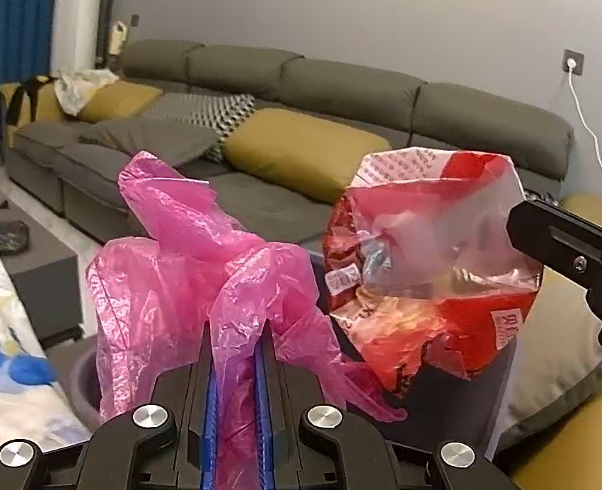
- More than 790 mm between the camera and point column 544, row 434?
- No
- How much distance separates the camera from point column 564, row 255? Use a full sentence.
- In this image, the depth of point column 564, row 255 is roughly 119 mm.
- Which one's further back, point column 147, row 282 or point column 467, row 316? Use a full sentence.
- In this photo, of point column 147, row 282 and point column 467, row 316, the more distant one is point column 467, row 316.
